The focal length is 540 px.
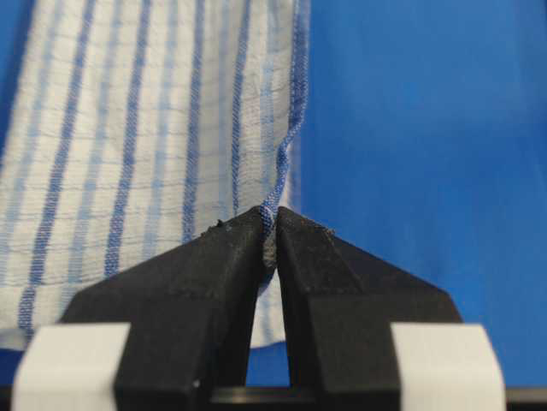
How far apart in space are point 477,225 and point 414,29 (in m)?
0.129

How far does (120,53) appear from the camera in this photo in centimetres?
27.2

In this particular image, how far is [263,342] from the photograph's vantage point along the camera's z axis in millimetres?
233

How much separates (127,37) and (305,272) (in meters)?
0.218

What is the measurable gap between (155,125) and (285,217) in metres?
0.133

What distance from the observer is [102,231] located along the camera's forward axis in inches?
9.20

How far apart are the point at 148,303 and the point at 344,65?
25.3cm

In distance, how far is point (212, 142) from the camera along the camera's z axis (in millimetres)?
257

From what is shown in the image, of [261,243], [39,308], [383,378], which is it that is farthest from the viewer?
[39,308]

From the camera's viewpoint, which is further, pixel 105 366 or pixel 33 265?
pixel 33 265

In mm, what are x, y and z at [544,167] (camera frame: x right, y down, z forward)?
(168, -21, 323)

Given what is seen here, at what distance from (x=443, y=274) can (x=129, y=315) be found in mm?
226

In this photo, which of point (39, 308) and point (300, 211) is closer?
point (39, 308)

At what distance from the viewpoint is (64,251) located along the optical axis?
227 mm

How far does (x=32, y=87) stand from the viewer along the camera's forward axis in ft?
0.818

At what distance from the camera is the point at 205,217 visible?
0.244 meters

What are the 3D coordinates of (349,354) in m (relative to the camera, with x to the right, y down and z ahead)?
(0.011, 0.020, 0.071)

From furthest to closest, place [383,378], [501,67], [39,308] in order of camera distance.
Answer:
[501,67] → [39,308] → [383,378]

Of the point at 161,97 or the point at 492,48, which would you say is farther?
the point at 492,48

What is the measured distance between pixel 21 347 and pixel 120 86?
0.416 feet

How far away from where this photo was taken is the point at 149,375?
0.221 ft

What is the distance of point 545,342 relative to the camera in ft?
0.911

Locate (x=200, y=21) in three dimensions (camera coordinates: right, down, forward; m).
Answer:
(-0.033, -0.094, 0.284)
